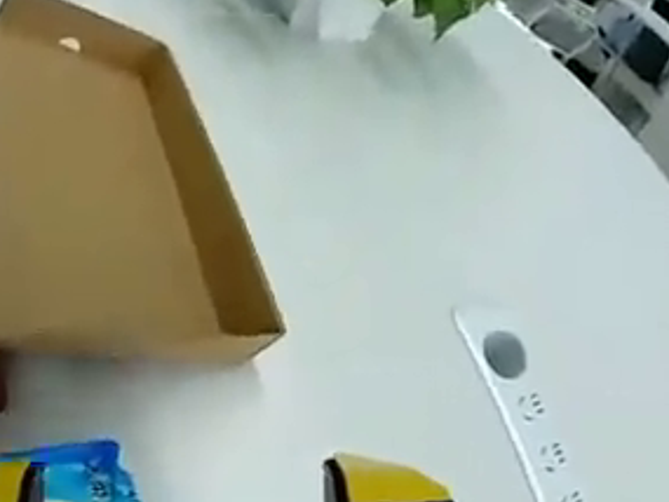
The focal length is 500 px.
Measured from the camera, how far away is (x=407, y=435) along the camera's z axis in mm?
291

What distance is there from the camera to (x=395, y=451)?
0.927ft

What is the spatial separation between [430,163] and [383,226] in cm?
11.6

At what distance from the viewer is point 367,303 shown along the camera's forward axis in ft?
1.130

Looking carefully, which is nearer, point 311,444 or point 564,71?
point 311,444

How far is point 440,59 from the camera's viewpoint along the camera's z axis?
25.64 inches

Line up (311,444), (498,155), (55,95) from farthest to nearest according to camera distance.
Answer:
(498,155) > (55,95) > (311,444)

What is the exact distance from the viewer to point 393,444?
285mm

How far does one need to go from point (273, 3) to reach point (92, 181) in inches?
18.40

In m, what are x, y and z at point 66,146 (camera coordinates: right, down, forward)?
(-0.166, -0.068, 0.274)

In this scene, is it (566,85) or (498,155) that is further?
(566,85)

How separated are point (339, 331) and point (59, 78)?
276mm

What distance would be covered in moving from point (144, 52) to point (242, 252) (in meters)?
0.236

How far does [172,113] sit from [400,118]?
0.822 ft

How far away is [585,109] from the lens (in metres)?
0.735

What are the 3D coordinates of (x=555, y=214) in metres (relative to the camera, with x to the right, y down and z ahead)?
(0.242, -0.037, 0.496)

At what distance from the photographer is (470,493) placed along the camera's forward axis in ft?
0.916

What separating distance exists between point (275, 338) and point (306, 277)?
0.295 ft

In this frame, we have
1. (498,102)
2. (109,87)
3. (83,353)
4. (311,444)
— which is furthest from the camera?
(498,102)

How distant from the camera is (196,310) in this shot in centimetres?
27.7

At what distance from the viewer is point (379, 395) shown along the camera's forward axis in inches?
11.91

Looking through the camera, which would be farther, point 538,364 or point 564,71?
point 564,71

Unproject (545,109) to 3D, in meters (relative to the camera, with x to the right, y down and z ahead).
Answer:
(0.324, -0.199, 0.666)
